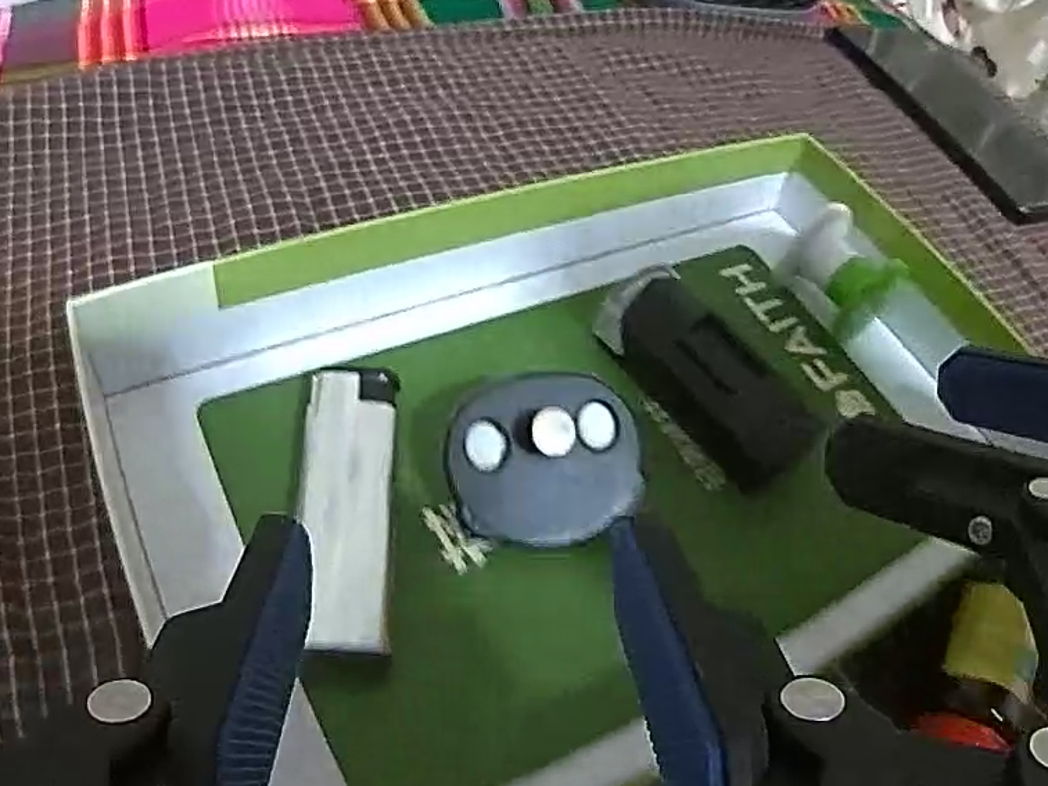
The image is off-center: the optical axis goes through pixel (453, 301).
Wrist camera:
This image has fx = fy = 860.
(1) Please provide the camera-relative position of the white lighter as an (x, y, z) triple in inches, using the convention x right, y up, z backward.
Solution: [-1.0, -0.8, -8.0]
